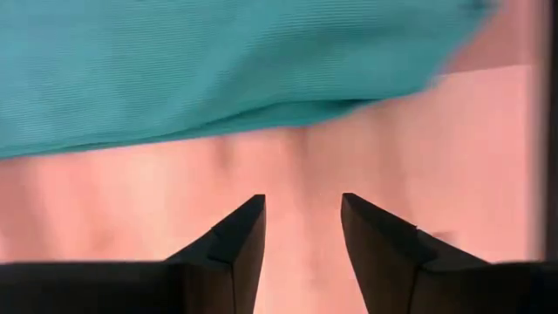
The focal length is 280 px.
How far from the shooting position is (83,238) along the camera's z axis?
169mm

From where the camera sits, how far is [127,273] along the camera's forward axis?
0.113ft

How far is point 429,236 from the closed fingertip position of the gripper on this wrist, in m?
0.047

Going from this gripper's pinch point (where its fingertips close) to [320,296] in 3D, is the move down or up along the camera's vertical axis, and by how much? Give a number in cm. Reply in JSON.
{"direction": "down", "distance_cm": 6.7}

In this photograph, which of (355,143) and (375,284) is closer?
(375,284)

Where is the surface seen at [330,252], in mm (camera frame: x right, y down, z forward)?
(30, 57, 172)

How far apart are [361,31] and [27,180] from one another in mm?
206

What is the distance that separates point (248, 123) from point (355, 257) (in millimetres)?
94

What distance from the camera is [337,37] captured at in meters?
0.151

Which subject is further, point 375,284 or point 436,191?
point 436,191

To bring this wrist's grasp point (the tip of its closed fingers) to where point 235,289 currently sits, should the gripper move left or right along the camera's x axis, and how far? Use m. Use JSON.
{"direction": "left", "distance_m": 0.020}

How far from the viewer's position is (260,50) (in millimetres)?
153

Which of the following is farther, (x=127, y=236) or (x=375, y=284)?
(x=127, y=236)

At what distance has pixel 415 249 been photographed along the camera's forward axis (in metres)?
0.064

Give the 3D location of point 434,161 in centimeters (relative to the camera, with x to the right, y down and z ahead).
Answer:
(9.0, 0.1, 16.5)

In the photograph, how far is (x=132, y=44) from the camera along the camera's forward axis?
5.92 inches

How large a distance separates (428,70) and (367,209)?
0.110m

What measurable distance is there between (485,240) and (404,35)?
134 mm

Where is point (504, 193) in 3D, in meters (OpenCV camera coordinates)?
(0.135, 0.020, 0.170)

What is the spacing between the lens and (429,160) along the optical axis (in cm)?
16.5

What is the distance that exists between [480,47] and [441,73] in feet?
0.084

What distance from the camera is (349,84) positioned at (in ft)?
0.515

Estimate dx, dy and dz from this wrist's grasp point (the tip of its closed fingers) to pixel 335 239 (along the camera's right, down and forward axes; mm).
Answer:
(22, 29, 61)

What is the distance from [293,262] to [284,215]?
30 mm

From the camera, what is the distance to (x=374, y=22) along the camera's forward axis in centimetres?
15.0
